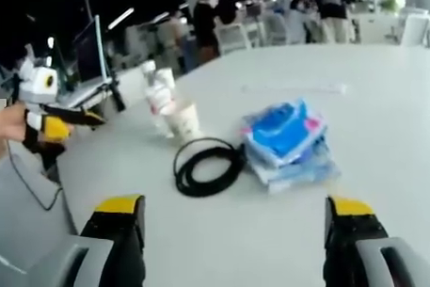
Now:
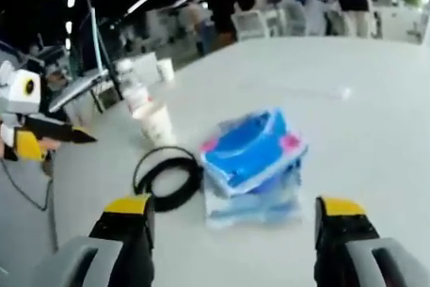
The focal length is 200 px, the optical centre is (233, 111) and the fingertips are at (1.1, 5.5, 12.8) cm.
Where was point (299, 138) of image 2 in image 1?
[319, 120]
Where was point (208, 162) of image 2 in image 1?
[254, 141]
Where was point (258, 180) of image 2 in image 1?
[297, 152]
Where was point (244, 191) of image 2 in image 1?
[288, 161]
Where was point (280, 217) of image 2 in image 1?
[325, 175]
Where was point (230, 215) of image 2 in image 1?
[285, 179]
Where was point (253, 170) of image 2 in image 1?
[289, 146]
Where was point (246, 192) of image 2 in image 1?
[290, 162]
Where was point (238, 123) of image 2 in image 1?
[260, 116]
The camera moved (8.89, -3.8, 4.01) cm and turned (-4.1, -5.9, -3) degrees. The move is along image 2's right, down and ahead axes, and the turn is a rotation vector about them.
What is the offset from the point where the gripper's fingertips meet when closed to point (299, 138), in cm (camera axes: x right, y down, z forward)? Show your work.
Same point in image 1: (319, 120)
Lens distortion: too large to triangulate
Depth by eye ≈ 27.5 cm
Right of the camera ≈ 9.6 cm
Down from the camera ≈ 4.0 cm
Offset = (right, down, depth) − fingertips = (9.6, 4.0, 27.5) − (1.1, 5.5, 12.8) = (8.5, -1.5, 14.7) cm
Between the fingers? no
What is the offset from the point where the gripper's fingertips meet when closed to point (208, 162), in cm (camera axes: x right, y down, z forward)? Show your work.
Same point in image 1: (254, 141)
Lens distortion: small
Corrected for the turn = (254, 141) rotated by (4.1, 5.9, 3) degrees = (274, 128)
Shift in x = 274 − 208 = 66 px
Pixels from centre = 274 − 233 = 41 px
Depth = (focal length × move right − pixels from centre × move ahead) / shift = (200 × 8.89 − 41 × 4.01) / 66 = (1778 − 164.41) / 66 = 1613.59 / 66 = 24.4 cm
Right of the camera ≈ -3.1 cm
Down from the camera ≈ 6.4 cm
Offset = (right, down, depth) − fingertips = (-3.1, 6.4, 24.4) − (1.1, 5.5, 12.8) = (-4.2, 0.9, 11.6) cm
Between the fingers? no
